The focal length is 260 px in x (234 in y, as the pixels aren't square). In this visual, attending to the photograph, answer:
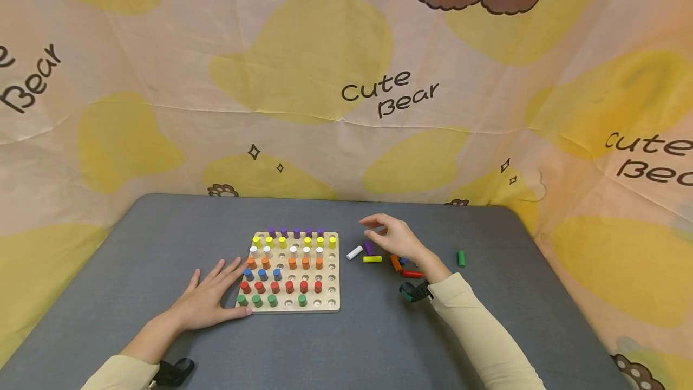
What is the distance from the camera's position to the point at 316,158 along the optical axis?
1.917 feet

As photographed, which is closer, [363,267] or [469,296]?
[469,296]

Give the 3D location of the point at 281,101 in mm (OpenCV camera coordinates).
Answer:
(-130, -194, 483)

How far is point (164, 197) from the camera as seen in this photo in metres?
0.67

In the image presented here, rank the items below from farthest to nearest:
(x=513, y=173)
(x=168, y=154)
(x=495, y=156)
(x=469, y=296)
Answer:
(x=513, y=173) → (x=495, y=156) → (x=168, y=154) → (x=469, y=296)

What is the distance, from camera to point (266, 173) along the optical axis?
61.6 cm

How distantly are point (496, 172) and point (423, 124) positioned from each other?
298 mm

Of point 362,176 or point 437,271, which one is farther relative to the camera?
point 362,176

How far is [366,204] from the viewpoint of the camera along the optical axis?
28.13 inches

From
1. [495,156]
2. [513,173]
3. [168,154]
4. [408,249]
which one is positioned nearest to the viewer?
[408,249]

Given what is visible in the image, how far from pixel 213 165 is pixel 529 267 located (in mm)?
783

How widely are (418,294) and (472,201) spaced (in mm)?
411

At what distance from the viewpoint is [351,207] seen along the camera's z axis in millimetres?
700

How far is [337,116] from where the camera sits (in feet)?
1.64

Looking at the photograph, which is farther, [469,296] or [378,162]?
[378,162]

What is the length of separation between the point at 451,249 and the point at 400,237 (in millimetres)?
219

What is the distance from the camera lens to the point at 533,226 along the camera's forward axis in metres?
0.68

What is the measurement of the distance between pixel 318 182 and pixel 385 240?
0.819ft

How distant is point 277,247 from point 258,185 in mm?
193

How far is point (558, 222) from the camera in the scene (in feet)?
1.89

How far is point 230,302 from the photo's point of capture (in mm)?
479

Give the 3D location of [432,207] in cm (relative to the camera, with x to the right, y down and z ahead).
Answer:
(23.3, 3.9, 72.1)

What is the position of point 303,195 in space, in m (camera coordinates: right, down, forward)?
(-0.124, 0.003, 0.678)
